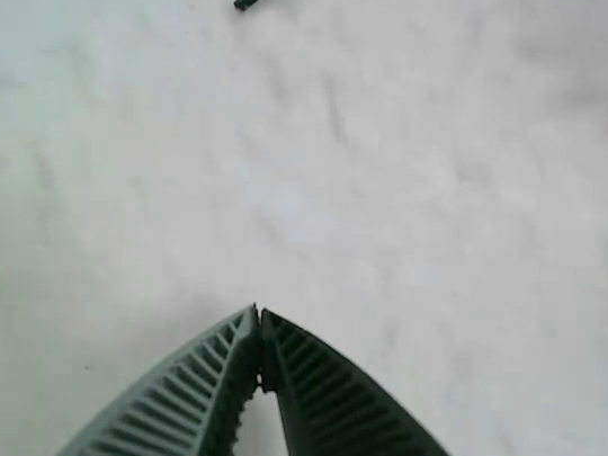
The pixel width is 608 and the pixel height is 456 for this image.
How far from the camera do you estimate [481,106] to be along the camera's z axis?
0.134 m

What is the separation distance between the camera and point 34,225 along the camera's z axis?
0.463 feet

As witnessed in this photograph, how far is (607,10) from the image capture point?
0.438 feet

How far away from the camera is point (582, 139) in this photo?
13.2cm

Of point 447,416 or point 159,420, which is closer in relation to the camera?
point 159,420

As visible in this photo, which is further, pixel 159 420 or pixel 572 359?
pixel 572 359

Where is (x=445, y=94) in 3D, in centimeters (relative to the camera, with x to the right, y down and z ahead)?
(3.7, -3.5, 13.5)

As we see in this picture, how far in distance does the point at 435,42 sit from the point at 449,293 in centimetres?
6.5

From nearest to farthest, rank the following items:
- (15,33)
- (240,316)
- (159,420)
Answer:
1. (159,420)
2. (240,316)
3. (15,33)

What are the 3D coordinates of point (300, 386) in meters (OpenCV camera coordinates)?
(-0.001, 0.032, 0.104)

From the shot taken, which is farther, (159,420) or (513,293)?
(513,293)

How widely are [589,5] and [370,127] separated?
0.206 feet

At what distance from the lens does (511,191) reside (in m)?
0.132

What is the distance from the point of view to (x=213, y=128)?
0.140m

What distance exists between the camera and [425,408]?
5.09 inches

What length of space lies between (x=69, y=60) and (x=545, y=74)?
13.0cm

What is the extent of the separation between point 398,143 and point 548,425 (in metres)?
0.078

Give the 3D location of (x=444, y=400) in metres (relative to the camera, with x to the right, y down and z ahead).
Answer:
(0.034, 0.042, 0.129)

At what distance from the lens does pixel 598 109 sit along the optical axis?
0.132 meters

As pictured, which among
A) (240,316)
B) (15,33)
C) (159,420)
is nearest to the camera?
(159,420)

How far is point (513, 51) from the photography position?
0.135 metres

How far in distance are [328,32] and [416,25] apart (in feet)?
0.076

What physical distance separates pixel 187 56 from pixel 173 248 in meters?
0.054
